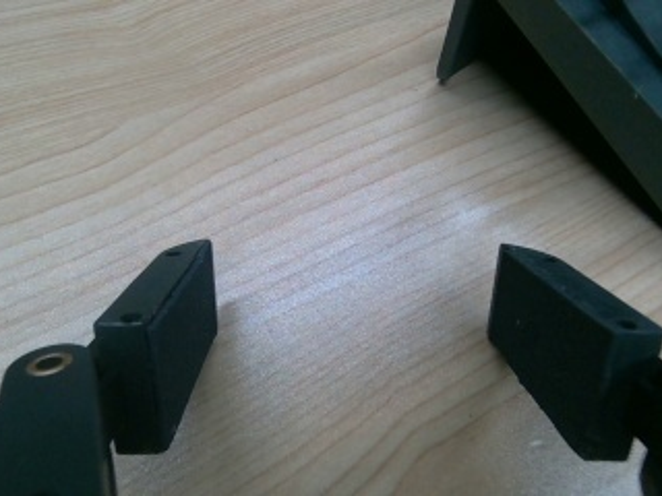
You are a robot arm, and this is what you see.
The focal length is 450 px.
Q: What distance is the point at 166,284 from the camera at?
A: approx. 74 millimeters
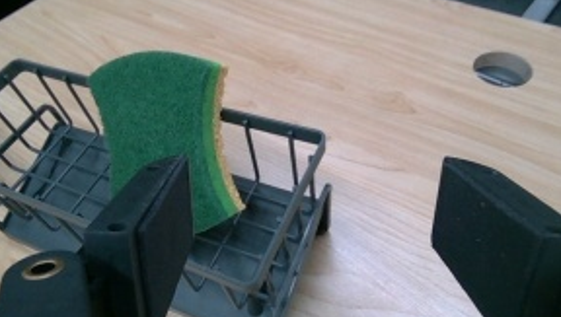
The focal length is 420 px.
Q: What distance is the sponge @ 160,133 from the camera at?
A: approx. 224 millimeters
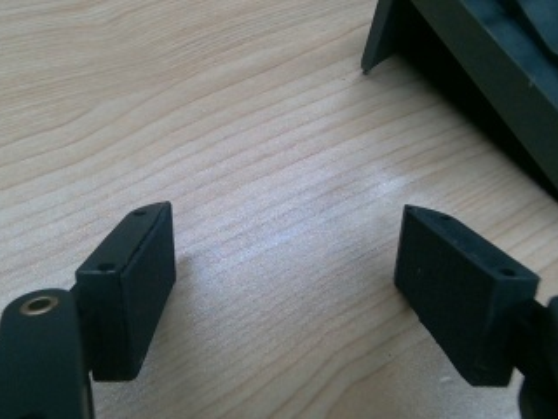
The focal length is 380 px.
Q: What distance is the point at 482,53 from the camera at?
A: approx. 114 millimeters
